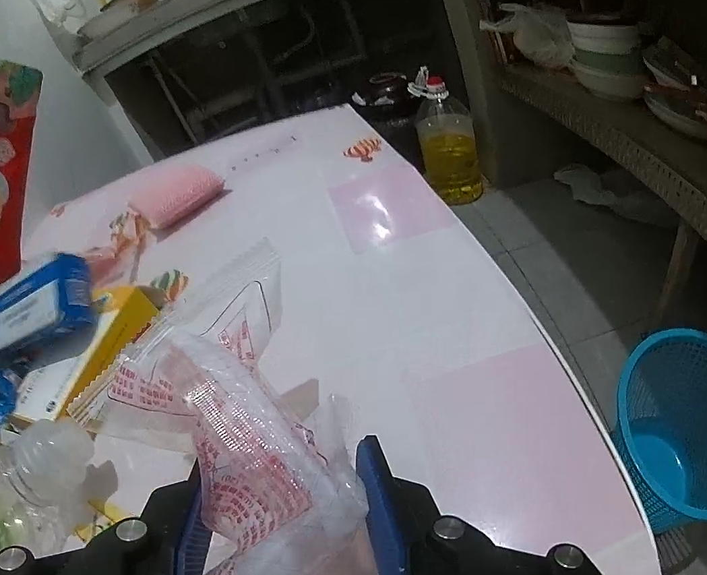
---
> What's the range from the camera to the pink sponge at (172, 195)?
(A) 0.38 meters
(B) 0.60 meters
A
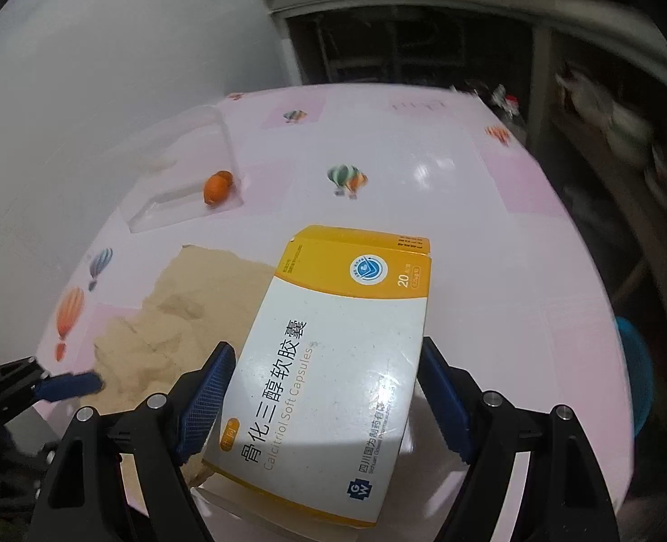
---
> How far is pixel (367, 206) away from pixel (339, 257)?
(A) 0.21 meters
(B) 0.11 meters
B
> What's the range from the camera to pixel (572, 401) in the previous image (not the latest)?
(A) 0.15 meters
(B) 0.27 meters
A
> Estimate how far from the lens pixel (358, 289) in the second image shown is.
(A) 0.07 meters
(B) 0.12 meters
B
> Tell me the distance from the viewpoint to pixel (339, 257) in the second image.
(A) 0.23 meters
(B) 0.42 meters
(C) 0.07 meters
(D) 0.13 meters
D
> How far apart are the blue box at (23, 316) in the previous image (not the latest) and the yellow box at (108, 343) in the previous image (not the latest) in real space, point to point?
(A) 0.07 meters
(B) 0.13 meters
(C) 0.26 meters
A
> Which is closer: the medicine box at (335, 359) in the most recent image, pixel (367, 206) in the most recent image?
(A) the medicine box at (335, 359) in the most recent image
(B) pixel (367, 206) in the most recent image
A
